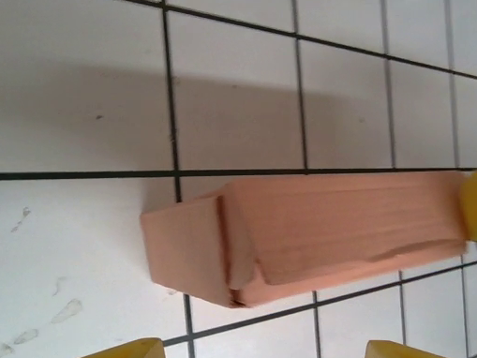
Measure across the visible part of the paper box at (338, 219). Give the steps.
Physical span ≈ 16.7 cm
Endpoints: (150, 266), (457, 190)
Span in pixels = √((457 − 150)² + (266 − 190)²) = 316 px
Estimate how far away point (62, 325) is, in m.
0.190
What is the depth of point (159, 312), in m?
0.217
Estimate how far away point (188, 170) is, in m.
0.228
